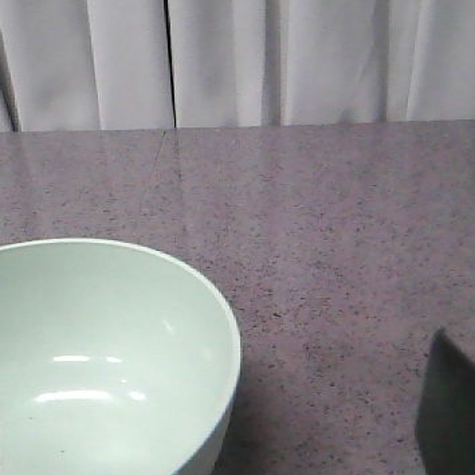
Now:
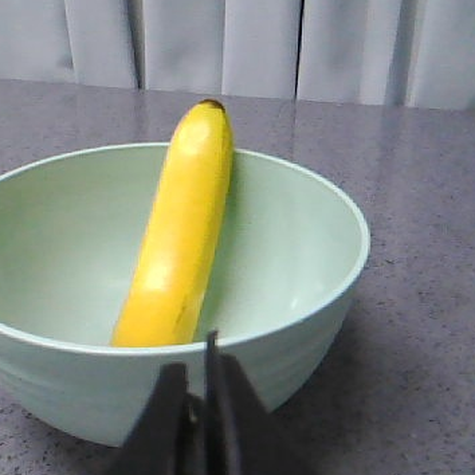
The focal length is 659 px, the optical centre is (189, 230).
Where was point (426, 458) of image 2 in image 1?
out of view
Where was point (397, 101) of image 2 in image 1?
[274, 120]
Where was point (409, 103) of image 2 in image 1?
[285, 122]
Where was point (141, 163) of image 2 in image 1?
[7, 266]
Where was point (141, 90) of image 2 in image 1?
[16, 133]
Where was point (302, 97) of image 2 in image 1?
[182, 125]
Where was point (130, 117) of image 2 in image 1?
[7, 169]
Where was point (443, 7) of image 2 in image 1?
[304, 28]
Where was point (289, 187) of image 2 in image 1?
[162, 278]
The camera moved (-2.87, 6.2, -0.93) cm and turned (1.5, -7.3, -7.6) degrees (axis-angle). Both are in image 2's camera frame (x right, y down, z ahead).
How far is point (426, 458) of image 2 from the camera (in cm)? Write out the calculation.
In image 1: out of view, so can't triangulate
Estimated depth: about 31.1 cm
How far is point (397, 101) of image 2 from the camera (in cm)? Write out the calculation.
In image 1: (274, 120)
Lens distortion: small
Without the rotation = (274, 120) rotated by (-1.5, 7.3, 7.6) degrees = (374, 153)
Parallax in y = 153 - 101 = 52 px
Pixels from centre = 153 - 230 = -77 px
Depth = (focal length * move down - pixels from centre * move ahead) / parallax = (659 * 6.2 - (-77) * (-0.93)) / 52 = (4085.8 - 71.61) / 52 = 4014.19 / 52 = 77.2 cm
